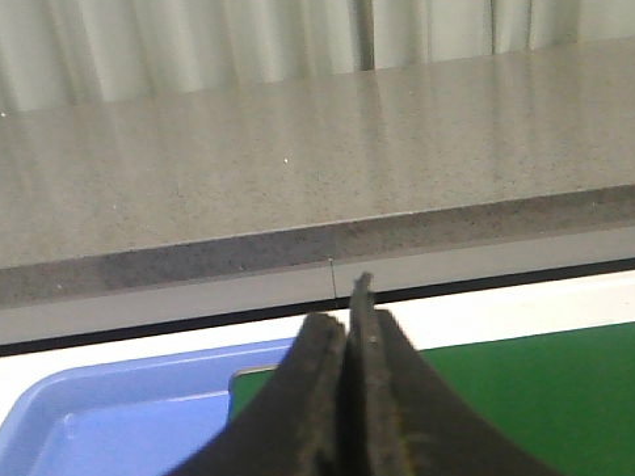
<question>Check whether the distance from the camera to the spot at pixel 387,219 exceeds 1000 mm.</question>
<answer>Nope</answer>
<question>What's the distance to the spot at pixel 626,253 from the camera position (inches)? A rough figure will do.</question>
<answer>25</answer>
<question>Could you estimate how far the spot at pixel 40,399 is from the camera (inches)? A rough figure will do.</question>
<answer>21</answer>
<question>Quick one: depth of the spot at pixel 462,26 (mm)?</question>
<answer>1143</answer>
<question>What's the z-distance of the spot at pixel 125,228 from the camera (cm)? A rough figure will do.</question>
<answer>65</answer>
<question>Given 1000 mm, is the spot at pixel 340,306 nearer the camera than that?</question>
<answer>Yep</answer>
